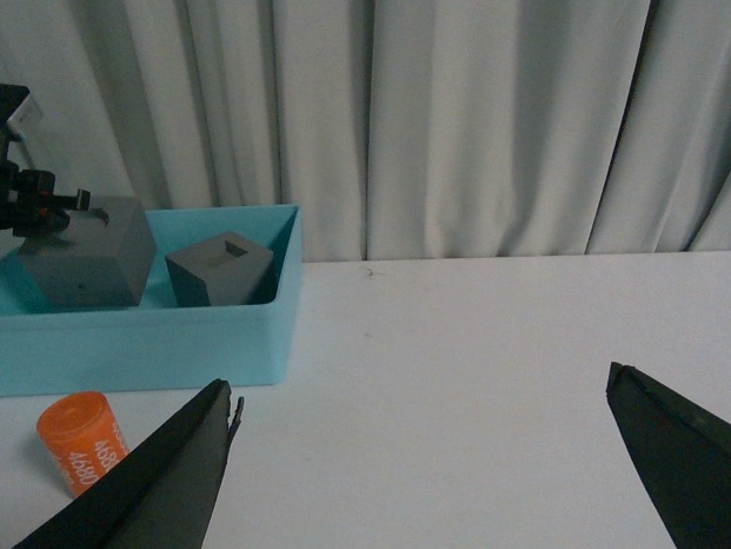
[request] depth of the point at (453, 279)
(Unit: mm) Just the number.
[reply] 645
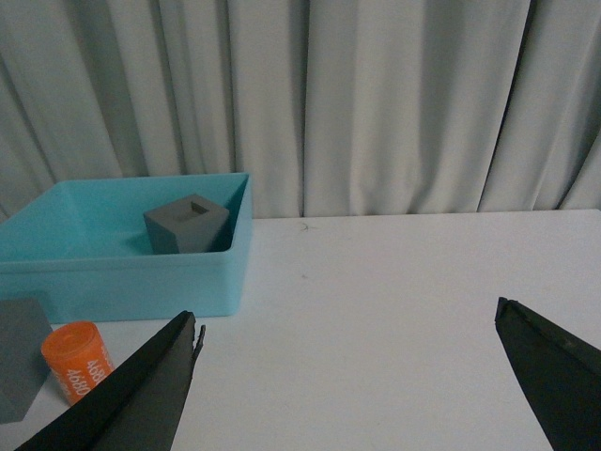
[request] depth of the point at (154, 59)
(Unit: mm) Just the number.
[reply] 540
